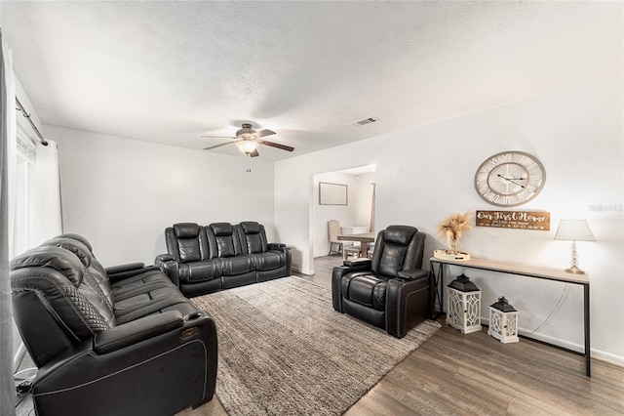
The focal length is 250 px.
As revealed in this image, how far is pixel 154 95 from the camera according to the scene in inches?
99.7

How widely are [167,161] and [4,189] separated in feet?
12.0

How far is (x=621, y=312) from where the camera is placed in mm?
2203

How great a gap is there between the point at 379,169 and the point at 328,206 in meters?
3.37

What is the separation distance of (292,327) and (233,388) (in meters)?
1.02

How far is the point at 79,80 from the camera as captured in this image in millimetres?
2256

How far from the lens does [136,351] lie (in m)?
1.46

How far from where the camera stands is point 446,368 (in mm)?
2141

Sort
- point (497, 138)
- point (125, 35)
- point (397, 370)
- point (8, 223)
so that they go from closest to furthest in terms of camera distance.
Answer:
point (8, 223) < point (125, 35) < point (397, 370) < point (497, 138)

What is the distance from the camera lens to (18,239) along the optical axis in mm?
2533

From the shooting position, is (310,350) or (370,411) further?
(310,350)

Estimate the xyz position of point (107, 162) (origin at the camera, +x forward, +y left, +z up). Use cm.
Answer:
(401, 331, 73)

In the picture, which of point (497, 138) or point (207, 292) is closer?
point (497, 138)

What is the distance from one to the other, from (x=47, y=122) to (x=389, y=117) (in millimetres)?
4639

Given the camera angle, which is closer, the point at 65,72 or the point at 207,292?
the point at 65,72

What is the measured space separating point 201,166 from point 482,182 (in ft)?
15.7

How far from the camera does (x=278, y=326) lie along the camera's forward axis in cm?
289

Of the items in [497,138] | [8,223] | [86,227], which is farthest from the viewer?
[86,227]

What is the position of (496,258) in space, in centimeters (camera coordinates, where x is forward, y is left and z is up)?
(287, -214, -58)

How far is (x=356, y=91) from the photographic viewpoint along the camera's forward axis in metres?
2.46

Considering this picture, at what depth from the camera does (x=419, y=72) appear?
2123 mm

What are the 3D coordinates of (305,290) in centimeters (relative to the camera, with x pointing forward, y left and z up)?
(420, 11, -140)

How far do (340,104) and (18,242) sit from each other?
3665 mm
